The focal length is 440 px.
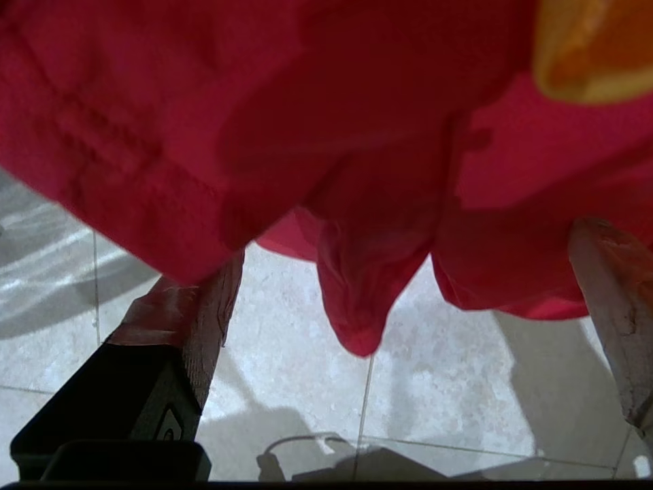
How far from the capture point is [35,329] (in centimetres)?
58.5

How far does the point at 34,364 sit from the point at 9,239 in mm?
167

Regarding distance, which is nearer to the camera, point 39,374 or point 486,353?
point 486,353

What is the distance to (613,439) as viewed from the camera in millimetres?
507

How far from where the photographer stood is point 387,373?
52.7 centimetres

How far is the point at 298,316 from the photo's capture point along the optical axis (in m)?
0.52

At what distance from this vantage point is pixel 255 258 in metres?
0.51

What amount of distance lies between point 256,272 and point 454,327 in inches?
9.44

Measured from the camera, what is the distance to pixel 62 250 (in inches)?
21.58

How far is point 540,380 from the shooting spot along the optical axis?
0.50m

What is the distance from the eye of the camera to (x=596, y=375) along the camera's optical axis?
0.49 meters

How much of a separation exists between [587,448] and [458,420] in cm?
16.8

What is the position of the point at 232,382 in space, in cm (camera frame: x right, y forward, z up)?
(-11.7, 56.1, -17.1)

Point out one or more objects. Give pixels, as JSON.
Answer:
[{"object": "hanging red garment", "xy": [356, 150]}]

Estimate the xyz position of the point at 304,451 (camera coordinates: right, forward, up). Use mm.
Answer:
(-28, 572, -268)

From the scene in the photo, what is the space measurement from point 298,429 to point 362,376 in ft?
0.38
